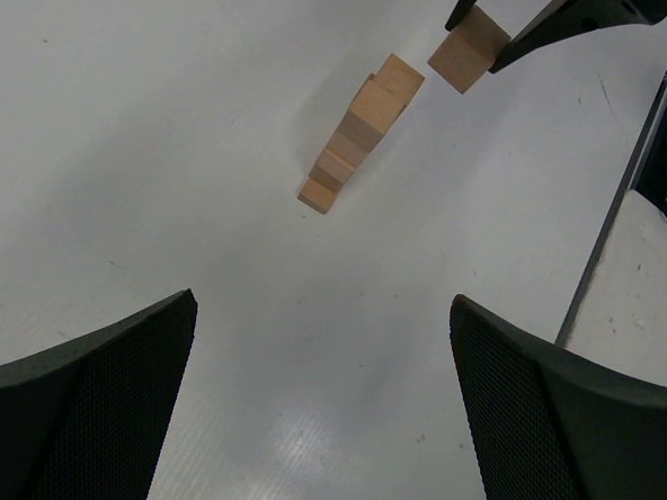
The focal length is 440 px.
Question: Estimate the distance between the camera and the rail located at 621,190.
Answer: 51.5 centimeters.

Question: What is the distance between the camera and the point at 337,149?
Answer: 33.7 centimeters.

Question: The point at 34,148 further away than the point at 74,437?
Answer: Yes.

